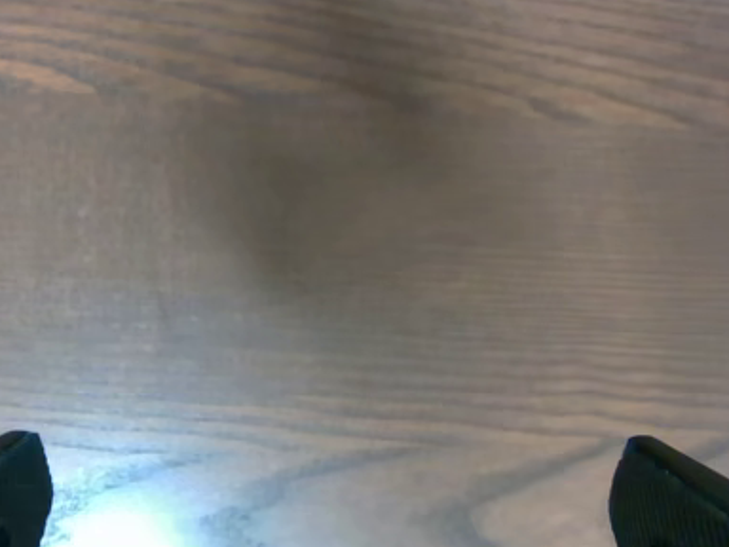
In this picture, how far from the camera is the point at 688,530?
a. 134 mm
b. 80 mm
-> b.
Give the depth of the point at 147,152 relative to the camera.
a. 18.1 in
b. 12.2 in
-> b.
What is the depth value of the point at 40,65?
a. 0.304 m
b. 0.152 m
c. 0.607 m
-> a.
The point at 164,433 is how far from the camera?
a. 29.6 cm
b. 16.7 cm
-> a.
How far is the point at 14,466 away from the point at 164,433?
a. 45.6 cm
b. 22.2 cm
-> b.
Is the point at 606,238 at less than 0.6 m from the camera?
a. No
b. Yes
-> b.
